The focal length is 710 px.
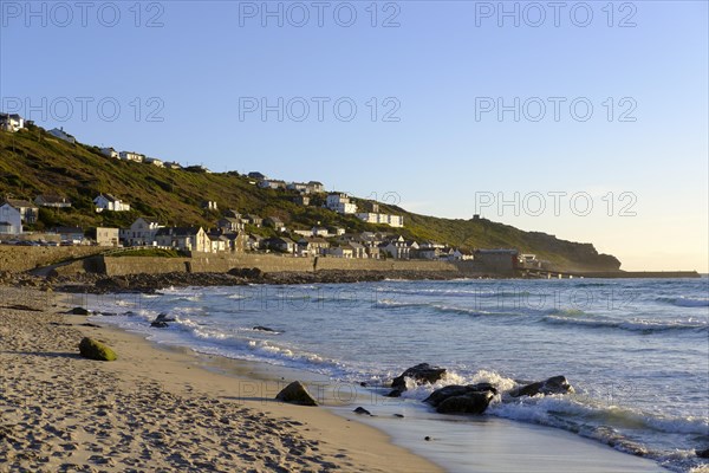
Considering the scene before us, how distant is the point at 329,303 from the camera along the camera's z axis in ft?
159

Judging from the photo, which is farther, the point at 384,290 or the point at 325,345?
the point at 384,290

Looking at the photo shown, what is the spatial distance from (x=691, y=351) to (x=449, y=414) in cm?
1386

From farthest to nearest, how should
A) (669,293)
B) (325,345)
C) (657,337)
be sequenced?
(669,293) > (657,337) > (325,345)

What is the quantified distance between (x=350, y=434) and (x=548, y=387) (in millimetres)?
5581

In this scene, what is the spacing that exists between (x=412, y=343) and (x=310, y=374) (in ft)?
26.1

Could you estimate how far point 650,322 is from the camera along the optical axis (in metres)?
34.1

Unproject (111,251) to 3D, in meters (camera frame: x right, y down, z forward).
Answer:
(-25.02, 1.52, 72.75)

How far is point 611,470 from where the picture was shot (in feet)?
29.5

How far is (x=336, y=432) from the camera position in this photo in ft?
33.4

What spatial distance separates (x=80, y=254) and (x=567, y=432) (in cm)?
6364

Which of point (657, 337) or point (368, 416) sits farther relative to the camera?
point (657, 337)

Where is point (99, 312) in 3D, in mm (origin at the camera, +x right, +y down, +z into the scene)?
(-11924, 3569, 33062)

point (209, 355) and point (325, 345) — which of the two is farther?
point (325, 345)

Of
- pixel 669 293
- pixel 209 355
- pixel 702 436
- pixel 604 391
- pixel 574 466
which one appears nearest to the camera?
pixel 574 466

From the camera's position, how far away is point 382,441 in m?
9.93

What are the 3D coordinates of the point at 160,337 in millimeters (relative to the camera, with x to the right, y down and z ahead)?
(-6676, 3470, 24250)

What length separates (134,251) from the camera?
3014 inches

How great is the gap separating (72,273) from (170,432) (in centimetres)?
5863

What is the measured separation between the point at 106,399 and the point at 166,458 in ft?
11.5

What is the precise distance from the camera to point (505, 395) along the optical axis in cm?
1406

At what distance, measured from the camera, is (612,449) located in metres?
10.4

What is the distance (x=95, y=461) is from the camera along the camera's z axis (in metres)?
6.86
